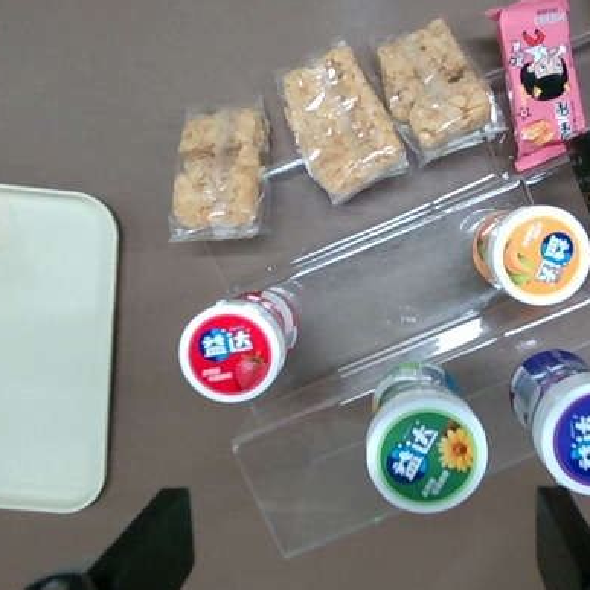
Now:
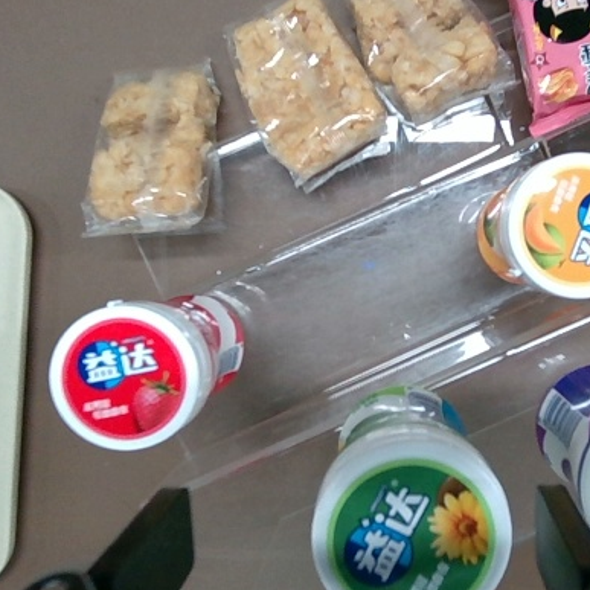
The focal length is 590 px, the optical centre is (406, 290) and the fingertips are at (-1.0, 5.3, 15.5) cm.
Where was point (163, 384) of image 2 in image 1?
[256, 359]
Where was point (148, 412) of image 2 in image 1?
[246, 377]
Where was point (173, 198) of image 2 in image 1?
[239, 214]
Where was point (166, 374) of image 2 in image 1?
[258, 351]
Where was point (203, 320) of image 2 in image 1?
[272, 311]
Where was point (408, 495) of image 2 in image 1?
[425, 430]
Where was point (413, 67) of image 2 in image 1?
[426, 115]
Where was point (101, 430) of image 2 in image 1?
[214, 389]
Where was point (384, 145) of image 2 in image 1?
[401, 168]
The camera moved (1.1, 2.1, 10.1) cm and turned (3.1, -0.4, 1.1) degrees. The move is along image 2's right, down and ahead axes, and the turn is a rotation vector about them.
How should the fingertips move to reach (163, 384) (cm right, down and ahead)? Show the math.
In image 1: (256, 359)
Lens distortion: small
Without the rotation = (256, 359) rotated by (-3.1, 0.4, -1.1) degrees = (261, 394)
Disparity in x = 261 - 163 = 98 px
Pixels from centre = 261 - 406 = -145 px
Depth = (focal length * move right - pixels from centre * move ahead) / disparity = (590 * 1.1 - (-145) * 10.1) / 98 = (649 - (-1464.5)) / 98 = 2113.5 / 98 = 21.6 cm
Right of the camera = (x - centre x) * depth / focal length = (163 - 406) * 21.6 / 590 = -8.9 cm
Down from the camera = (y - centre y) * depth / focal length = (384 - 290) * 21.6 / 590 = 3.4 cm
Offset = (right, down, depth) - fingertips = (-8.9, 3.4, 21.6) - (-1.0, 5.3, 15.5) = (-7.9, -1.9, 6.1) cm
If I closed now, would that point be between the fingertips? no
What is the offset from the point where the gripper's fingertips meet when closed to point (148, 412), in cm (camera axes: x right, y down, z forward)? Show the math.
In image 1: (246, 377)
Lens distortion: small
Without the rotation = (246, 377) rotated by (-3.1, 0.4, -1.1) degrees = (251, 413)
Disparity in x = 251 - 148 = 103 px
Pixels from centre = 251 - 406 = -155 px
Depth = (focal length * move right - pixels from centre * move ahead) / disparity = (590 * 1.1 - (-155) * 10.1) / 103 = (649 - (-1565.5)) / 103 = 2214.5 / 103 = 21.5 cm
Right of the camera = (x - centre x) * depth / focal length = (148 - 406) * 21.5 / 590 = -9.4 cm
Down from the camera = (y - centre y) * depth / focal length = (412 - 290) * 21.5 / 590 = 4.4 cm
Offset = (right, down, depth) - fingertips = (-9.4, 4.4, 21.5) - (-1.0, 5.3, 15.5) = (-8.4, -0.9, 6.0) cm
If I closed now, would that point be between the fingertips? no
